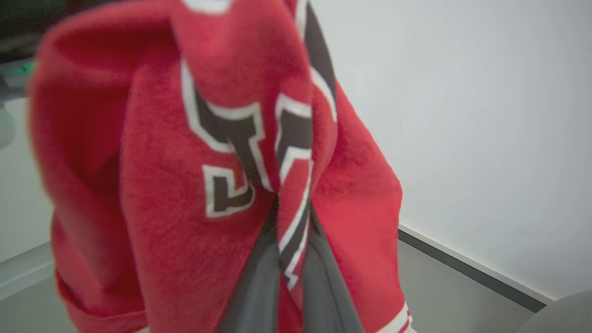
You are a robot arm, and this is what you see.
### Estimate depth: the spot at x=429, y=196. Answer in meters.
About 0.663 m.

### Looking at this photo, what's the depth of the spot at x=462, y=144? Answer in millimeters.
About 552 mm.

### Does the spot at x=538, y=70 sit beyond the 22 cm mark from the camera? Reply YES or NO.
YES.

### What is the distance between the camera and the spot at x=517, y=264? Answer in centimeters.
About 55.6 cm.

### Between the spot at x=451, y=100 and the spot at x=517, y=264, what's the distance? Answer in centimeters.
About 45.9 cm.

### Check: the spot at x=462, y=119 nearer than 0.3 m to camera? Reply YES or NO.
NO.

